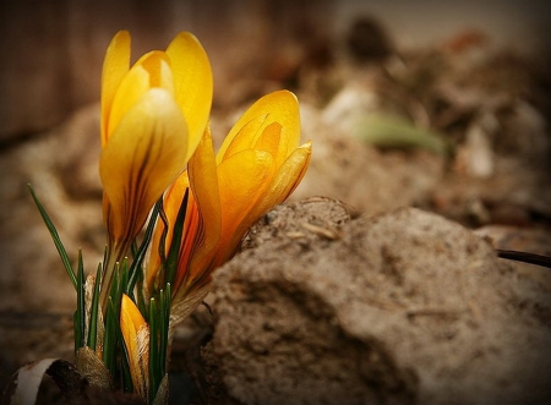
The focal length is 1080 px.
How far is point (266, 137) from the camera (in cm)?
25.6
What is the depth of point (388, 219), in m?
0.24
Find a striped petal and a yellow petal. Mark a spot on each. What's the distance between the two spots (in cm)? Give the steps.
Striped petal: pixel (142, 160), depth: about 23.1 cm
Yellow petal: pixel (205, 206), depth: about 24.5 cm
Difference across the image: about 1.6 cm
Depth difference = 24.5 - 23.1 = 1.4 cm
Total distance = sqrt(difference across the image^2 + depth difference^2) = sqrt(1.6^2 + 1.4^2) = 2.1 cm
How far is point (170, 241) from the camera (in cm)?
26.2
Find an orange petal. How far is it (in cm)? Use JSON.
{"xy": [136, 344], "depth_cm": 24.8}
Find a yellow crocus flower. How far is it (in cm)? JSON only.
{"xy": [146, 131], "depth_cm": 22.6}
